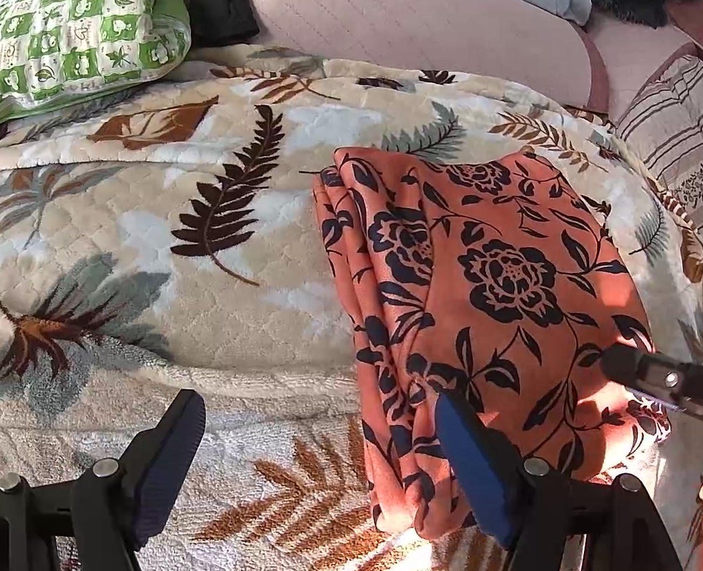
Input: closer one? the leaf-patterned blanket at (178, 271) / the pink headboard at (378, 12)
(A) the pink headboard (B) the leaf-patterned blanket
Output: (B) the leaf-patterned blanket
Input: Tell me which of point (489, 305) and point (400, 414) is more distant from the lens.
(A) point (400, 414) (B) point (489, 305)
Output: (B) point (489, 305)
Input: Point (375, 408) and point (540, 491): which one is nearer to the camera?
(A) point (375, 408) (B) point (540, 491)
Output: (B) point (540, 491)
